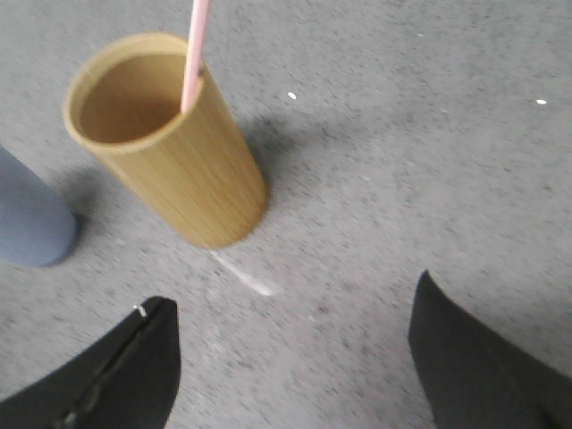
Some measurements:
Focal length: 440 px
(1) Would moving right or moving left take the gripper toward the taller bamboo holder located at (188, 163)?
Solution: Left.
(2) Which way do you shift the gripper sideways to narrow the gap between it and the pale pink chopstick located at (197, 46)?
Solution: Left.
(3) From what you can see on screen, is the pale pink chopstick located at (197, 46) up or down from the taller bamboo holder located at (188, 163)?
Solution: Up.
